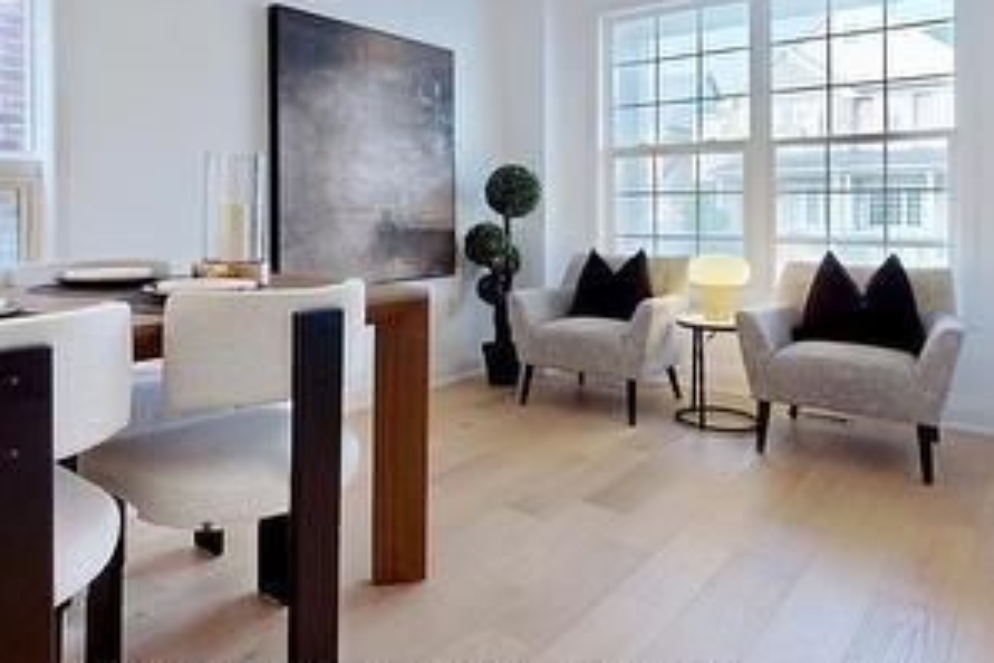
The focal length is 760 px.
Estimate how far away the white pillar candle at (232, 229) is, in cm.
189.7
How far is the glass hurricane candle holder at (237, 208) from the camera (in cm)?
190.1
